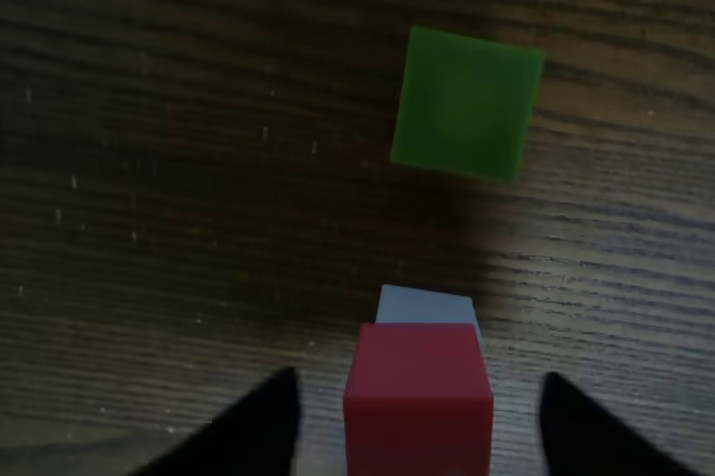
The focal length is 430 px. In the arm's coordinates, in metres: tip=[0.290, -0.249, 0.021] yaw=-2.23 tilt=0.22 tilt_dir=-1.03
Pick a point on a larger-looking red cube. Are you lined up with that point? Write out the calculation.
Larger-looking red cube: at (419, 401)
Where the gripper would land: (415, 397)
Gap right in the image ≈ 0.000 m
Gap up in the image ≈ 0.013 m
Image right, in the arm's axes = (cos(yaw), sin(yaw)) = (cos(-2.23), sin(-2.23)) = (-0.612, -0.790)
Image up, in the arm's axes = (-sin(yaw), cos(yaw)) = (0.790, -0.612)
Move = gap right * image right + gap up * image up = 0.000 * (-0.612, -0.790) + 0.013 * (0.790, -0.612) = (0.010, -0.008) m
New position = tip + move = (0.290, -0.249) + (0.010, -0.008) = (0.300, -0.257) m
Distance to move = sqrt(0.010^2 + (-0.008)^2) = 0.013 m
Lined up (within 0.02 m)? 0.013 < 0.02, so yes
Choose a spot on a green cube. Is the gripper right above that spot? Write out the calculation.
Green cube: at (472, 78)
Where the gripper would land: (415, 397)
Gap right in the image ≈ 0.011 m
Gap up in the image ≈ 0.068 m
Image right, in the arm's axes = (cos(yaw), sin(yaw)) = (cos(-2.23), sin(-2.23)) = (-0.612, -0.790)
Image up, in the arm's axes = (-sin(yaw), cos(yaw)) = (0.790, -0.612)
Move = gap right * image right + gap up * image up = 0.011 * (-0.612, -0.790) + 0.068 * (0.790, -0.612) = (0.047, -0.050) m
New position = tip + move = (0.290, -0.249) + (0.047, -0.050) = (0.337, -0.299) m
Distance to move = sqrt(0.047^2 + (-0.050)^2) = 0.069 m
Lined up (within 0.02 m)? 0.069 >= 0.02, so no
